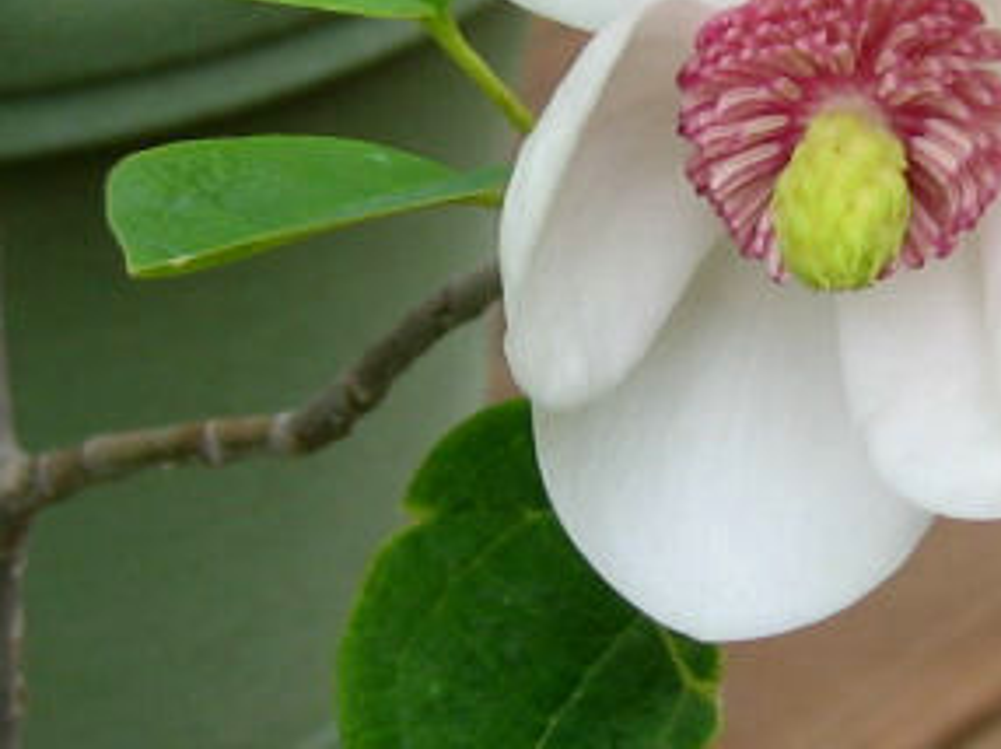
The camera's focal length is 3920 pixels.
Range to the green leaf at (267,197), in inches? 14.9
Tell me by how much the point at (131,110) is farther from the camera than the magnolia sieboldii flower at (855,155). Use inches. 6.6
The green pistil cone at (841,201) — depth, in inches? 14.1
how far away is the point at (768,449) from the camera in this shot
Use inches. 14.9
